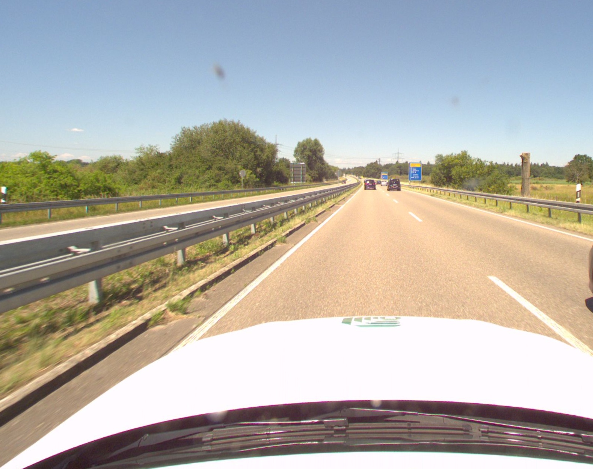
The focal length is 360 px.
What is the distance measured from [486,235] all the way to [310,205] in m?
12.1

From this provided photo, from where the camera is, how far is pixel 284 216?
14.8 meters

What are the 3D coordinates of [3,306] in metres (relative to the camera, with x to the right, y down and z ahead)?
(-2.34, 0.54, 3.64)

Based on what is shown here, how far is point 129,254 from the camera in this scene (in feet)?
17.1

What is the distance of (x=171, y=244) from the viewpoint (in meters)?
6.10

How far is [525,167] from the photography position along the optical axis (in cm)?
2757

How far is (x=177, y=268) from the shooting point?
6.62 metres

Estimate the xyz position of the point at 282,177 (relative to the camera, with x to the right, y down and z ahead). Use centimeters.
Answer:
(-239, -1116, 7256)

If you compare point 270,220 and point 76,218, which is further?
point 76,218

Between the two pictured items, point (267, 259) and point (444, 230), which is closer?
point (267, 259)

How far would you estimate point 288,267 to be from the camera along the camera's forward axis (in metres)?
6.88

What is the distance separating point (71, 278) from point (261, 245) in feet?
14.9

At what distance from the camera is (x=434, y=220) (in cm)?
1310

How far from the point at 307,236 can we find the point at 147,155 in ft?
171

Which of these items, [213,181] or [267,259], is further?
[213,181]

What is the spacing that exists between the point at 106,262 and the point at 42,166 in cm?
2254

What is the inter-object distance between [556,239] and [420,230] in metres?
3.68

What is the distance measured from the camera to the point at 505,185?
114 feet

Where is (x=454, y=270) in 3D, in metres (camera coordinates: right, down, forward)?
(2.64, 0.62, 5.85)

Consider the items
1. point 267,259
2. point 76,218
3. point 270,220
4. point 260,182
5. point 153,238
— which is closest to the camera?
point 153,238

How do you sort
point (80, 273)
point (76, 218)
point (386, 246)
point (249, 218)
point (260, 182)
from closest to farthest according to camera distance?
point (80, 273) → point (386, 246) → point (249, 218) → point (76, 218) → point (260, 182)

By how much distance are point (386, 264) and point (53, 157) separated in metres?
22.6

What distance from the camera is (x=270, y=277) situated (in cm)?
615
